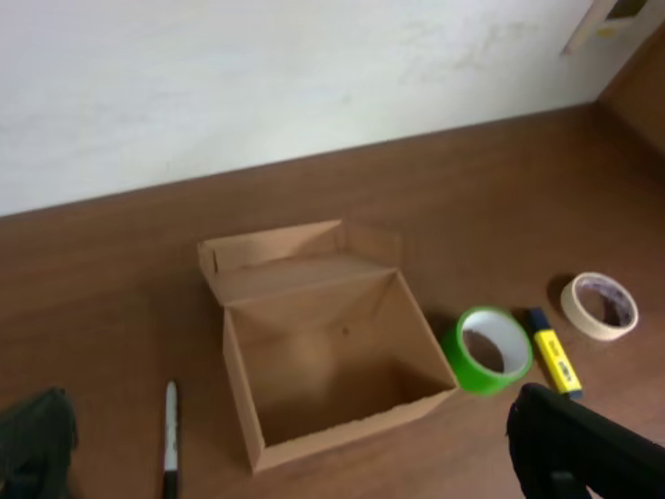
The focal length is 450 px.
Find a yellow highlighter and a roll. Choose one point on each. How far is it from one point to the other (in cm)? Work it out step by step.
Yellow highlighter: pixel (552, 351), depth ≈ 55.3 cm
Roll: pixel (486, 326), depth ≈ 55.5 cm
Offset in the image plane ≈ 8.6 cm
Depth offset = 55.5 − 55.3 = 0.2 cm
Straight-line distance = √(offset in the image plane² + depth offset²) = √(8.6² + 0.2²) = 8.6 cm
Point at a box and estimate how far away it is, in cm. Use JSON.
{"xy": [340, 372], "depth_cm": 51.4}
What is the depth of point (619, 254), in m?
0.690
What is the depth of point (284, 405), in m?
0.483
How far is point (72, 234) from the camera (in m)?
0.569
